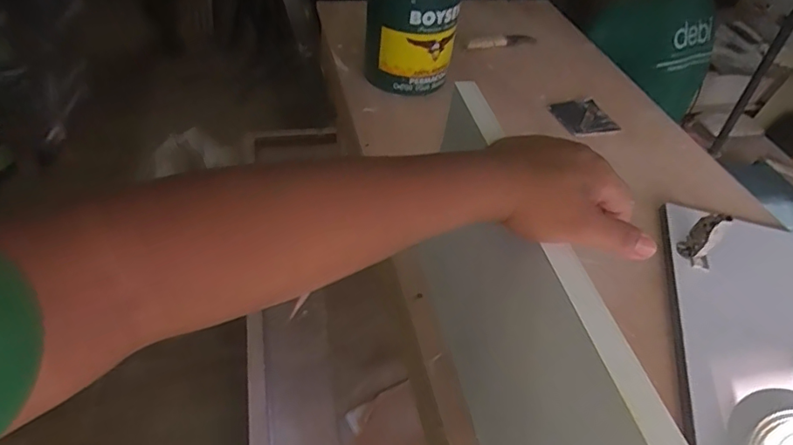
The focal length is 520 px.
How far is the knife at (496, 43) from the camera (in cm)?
113.0
